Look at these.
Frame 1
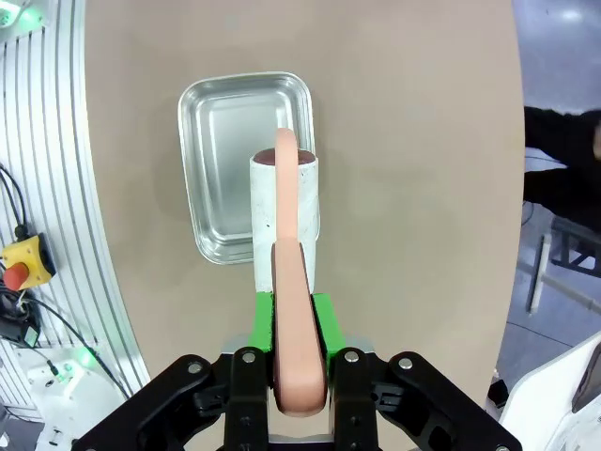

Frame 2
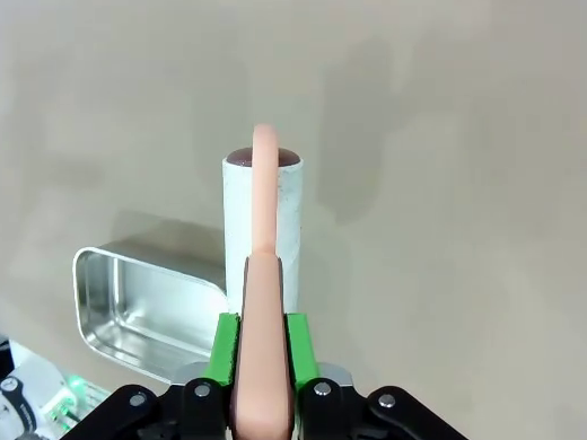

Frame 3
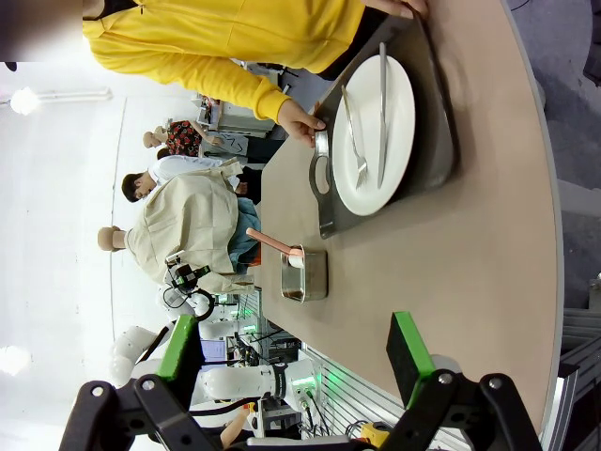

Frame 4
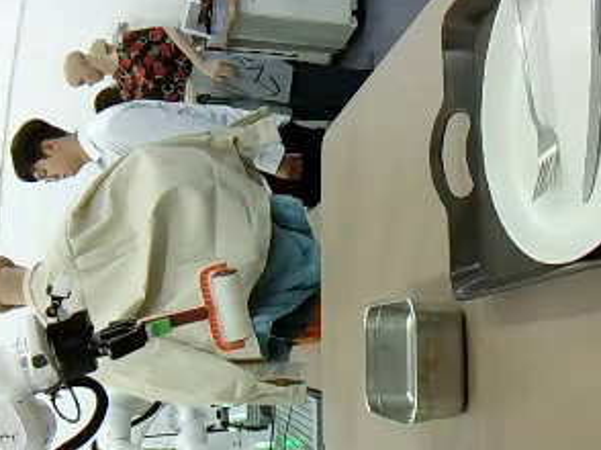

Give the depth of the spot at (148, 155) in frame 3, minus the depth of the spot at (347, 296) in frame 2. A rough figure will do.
3470 millimetres
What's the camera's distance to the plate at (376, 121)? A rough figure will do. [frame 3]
514 millimetres
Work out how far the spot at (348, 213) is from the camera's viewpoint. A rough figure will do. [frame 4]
1176 millimetres
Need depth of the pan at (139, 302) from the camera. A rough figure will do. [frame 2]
441 millimetres
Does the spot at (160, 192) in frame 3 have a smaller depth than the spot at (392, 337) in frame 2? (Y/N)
N
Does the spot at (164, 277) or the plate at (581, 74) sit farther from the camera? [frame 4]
The spot at (164, 277)
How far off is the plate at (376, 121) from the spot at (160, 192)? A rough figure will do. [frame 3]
1682 millimetres
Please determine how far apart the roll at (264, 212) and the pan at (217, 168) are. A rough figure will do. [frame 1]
192 millimetres
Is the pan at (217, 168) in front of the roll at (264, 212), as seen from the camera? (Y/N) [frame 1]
N
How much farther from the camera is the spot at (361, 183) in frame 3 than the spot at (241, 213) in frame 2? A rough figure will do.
359 millimetres
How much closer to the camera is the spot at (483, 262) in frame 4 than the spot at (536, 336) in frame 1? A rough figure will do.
1119 millimetres
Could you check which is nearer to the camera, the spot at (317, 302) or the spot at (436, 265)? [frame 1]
The spot at (317, 302)
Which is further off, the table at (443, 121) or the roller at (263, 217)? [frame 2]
The table
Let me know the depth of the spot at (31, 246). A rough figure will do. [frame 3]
3281 millimetres
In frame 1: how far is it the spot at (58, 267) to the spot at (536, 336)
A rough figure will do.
2433 millimetres
